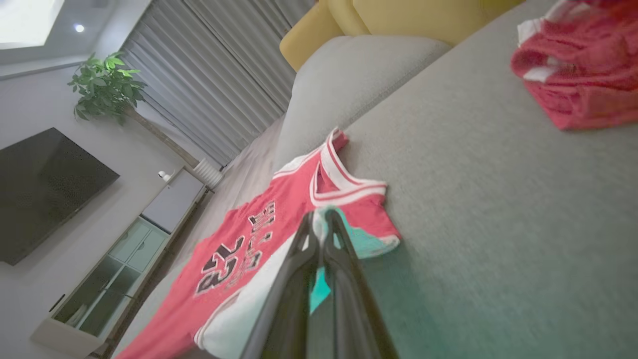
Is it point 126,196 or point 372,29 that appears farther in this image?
point 126,196

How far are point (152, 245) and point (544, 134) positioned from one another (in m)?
2.566

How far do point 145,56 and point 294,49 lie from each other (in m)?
2.125

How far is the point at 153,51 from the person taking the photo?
120.66 inches

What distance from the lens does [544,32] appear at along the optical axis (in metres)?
0.184

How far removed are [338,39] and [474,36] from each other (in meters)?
1.642

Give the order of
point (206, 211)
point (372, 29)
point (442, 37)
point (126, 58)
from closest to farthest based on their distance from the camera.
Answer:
1. point (442, 37)
2. point (372, 29)
3. point (206, 211)
4. point (126, 58)

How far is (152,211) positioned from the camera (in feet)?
7.497

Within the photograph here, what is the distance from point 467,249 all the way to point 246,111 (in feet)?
12.556

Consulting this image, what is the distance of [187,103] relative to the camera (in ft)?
11.358

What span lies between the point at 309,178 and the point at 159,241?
7.742ft

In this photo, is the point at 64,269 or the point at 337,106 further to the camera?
the point at 64,269

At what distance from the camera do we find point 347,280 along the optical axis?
0.070 meters

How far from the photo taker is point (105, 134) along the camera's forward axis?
265.7 centimetres

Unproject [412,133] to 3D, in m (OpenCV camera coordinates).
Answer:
(0.100, -0.072, 0.264)

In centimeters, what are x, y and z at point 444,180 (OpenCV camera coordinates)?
(9.9, -1.5, 19.4)

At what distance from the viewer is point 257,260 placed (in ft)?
0.954

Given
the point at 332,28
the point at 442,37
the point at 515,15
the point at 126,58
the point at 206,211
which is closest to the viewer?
the point at 515,15

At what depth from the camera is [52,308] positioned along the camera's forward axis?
1.489 m

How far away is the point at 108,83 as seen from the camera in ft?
8.328

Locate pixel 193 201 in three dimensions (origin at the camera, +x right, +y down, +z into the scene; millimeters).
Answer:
(-1417, 19, 2755)

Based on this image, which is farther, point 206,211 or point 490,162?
point 206,211

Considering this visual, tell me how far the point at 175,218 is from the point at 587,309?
281.1 cm
